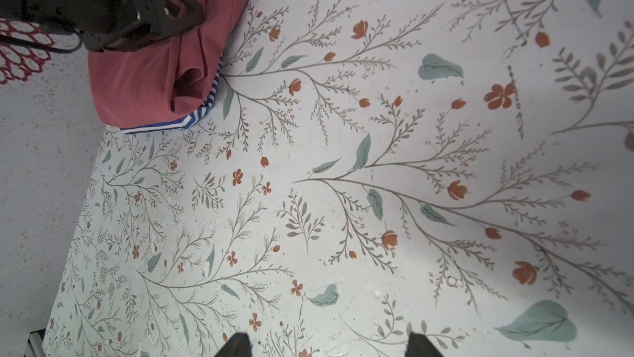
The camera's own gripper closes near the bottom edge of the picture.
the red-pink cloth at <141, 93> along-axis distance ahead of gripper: 23 cm.
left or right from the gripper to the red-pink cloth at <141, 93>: Left.
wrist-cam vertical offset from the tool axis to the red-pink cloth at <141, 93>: Up: 6 cm.
